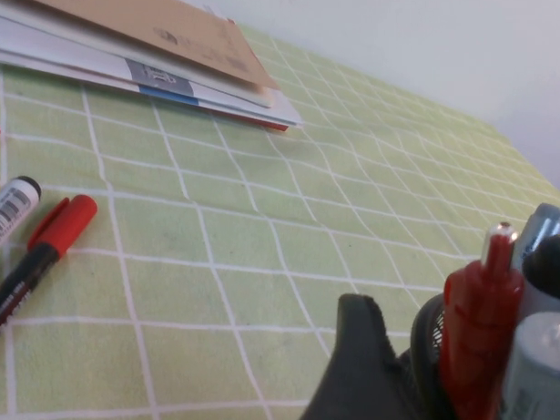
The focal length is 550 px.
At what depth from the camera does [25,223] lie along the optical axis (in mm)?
236

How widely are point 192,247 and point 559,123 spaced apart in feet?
2.731

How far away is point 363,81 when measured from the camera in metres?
0.698

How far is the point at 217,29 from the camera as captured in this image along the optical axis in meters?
0.473

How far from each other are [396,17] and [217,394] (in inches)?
23.50

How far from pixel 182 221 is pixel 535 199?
0.524 metres

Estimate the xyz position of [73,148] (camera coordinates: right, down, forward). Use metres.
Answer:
(-0.110, -0.033, 0.295)

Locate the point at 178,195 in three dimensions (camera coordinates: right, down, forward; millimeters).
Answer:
(-57, -8, 310)

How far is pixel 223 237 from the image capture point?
300 millimetres

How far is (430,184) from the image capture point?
0.530 metres

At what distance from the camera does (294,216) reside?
0.356 m

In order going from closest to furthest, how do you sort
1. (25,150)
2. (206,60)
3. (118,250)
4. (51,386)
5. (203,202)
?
(51,386) → (118,250) → (25,150) → (203,202) → (206,60)

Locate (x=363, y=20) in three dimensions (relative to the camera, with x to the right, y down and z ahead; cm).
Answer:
(10.2, -23.2, 68.5)

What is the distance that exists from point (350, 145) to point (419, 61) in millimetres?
314

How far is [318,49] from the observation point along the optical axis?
2.265ft

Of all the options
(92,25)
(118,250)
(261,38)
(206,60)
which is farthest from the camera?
(261,38)

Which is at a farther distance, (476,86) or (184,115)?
(476,86)

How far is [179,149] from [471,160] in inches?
16.96

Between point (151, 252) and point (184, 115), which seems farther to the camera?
point (184, 115)

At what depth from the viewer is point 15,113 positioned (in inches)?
11.58

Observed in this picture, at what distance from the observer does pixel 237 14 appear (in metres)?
0.627

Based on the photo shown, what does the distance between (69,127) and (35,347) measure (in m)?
0.153

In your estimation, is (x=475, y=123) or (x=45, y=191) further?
(x=475, y=123)
